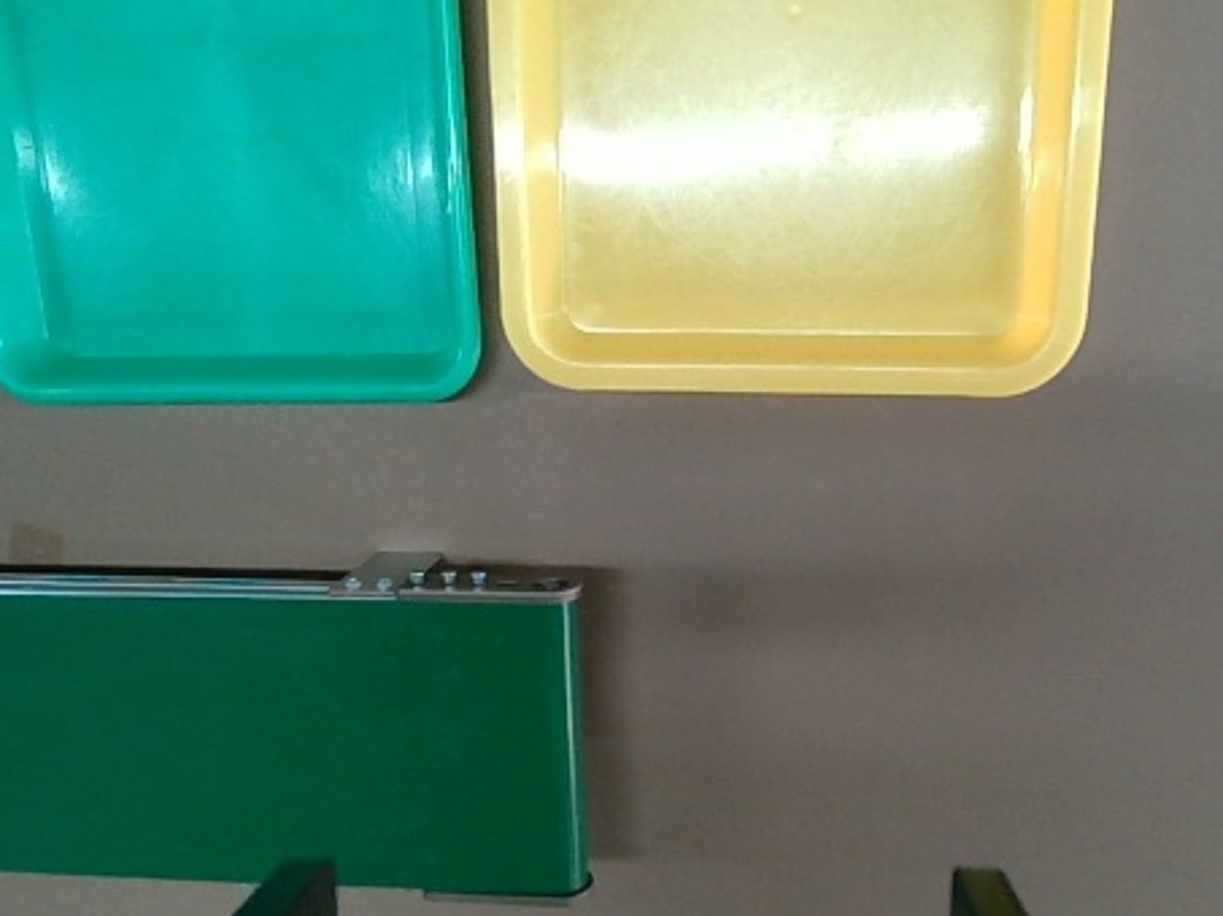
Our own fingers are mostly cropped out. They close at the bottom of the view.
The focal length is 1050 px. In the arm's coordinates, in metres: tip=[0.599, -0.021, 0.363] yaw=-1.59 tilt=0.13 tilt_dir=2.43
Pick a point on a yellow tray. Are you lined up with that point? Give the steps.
Yellow tray: at (803, 87)
Going straight down, the gripper lands at: (750, 477)
Error right in the image ≈ 0.026 m
Error up in the image ≈ 0.181 m
Image right, in the arm's axes = (cos(yaw), sin(yaw)) = (cos(-1.59), sin(-1.59)) = (-0.019, -1.000)
Image up, in the arm's axes = (-sin(yaw), cos(yaw)) = (1.000, -0.019)
Move = error right × image right + error up × image up = 0.026 × (-0.019, -1.000) + 0.181 × (1.000, -0.019) = (0.181, -0.029) m
Target = tip + move = (0.599, -0.021) + (0.181, -0.029) = (0.780, -0.050) m
Length of the move = √(0.181² + (-0.029)²) = 0.183 m
Lined up (within 0.02 m)? 0.183 ≥ 0.02, so no
